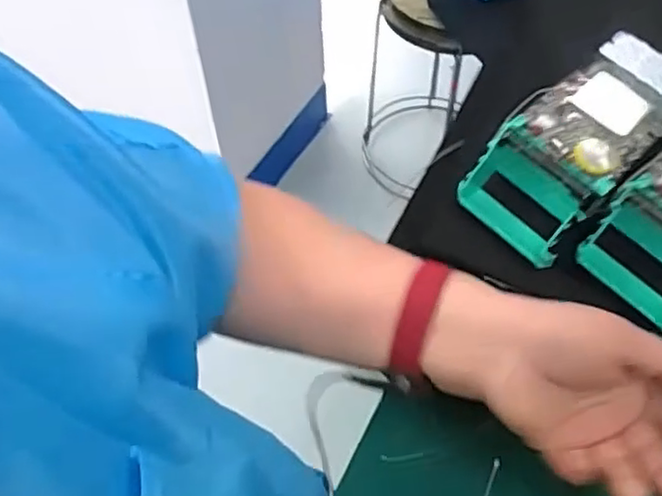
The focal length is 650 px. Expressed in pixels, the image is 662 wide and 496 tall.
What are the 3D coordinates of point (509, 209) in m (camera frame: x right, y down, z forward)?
(0.114, -0.024, 0.399)

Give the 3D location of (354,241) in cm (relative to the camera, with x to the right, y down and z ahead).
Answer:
(1.7, -0.4, 39.0)

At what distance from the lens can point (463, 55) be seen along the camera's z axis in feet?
4.020

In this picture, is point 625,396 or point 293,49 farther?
point 293,49

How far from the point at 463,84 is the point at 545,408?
3.358 feet

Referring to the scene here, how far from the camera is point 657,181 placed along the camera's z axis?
337mm

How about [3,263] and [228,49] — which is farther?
[228,49]

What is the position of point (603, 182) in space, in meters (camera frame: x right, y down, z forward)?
(0.153, -0.036, 0.344)

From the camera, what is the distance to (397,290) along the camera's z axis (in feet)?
1.176

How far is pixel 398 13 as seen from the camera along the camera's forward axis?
4.241 feet

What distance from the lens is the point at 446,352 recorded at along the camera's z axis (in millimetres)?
341

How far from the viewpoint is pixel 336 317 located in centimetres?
37.0

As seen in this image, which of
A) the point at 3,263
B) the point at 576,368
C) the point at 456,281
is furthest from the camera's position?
the point at 456,281

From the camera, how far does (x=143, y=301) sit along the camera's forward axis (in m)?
0.260

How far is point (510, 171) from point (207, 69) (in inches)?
49.72

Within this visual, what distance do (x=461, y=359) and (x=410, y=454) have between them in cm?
15.3

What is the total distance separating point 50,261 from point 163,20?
1.309 meters

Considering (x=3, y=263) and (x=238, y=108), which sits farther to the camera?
(x=238, y=108)

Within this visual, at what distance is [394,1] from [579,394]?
112.6cm

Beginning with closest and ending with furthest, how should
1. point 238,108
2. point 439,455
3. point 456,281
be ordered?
point 456,281, point 439,455, point 238,108

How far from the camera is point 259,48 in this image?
1510 mm

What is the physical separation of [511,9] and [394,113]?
0.579 m

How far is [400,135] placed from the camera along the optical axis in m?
1.636
